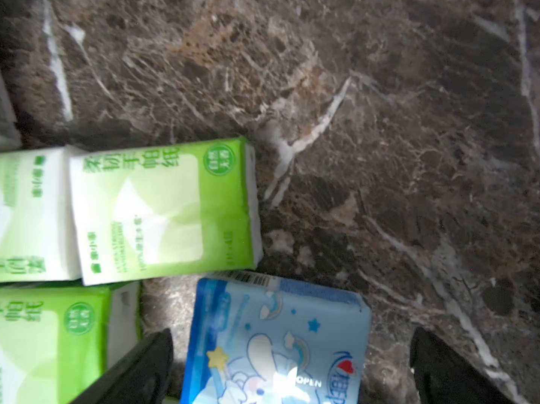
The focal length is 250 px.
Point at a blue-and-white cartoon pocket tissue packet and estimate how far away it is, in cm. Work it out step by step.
Pixel: (278, 340)
Endpoints: (190, 337), (363, 362)
Apparent span = sqrt((363 - 190)^2 + (362 - 337)^2) = 175 px
Actual span: about 6.9 cm
Distance = focal length * actual span / apparent span = 250 * 6.9 / 175 = 9.9 cm
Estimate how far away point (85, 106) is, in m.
0.129
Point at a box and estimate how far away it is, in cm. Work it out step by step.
Pixel: (2, 220)
Endpoints: (3, 154), (7, 281)
Apparent span = sqrt((7 - 3)^2 + (281 - 154)^2) = 127 px
Actual span: about 4.9 cm
Distance = focal length * actual span / apparent span = 250 * 4.9 / 127 = 9.6 cm
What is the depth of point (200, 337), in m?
0.100
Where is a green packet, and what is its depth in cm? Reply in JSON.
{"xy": [167, 211], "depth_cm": 10.0}
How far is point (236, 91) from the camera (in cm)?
12.7
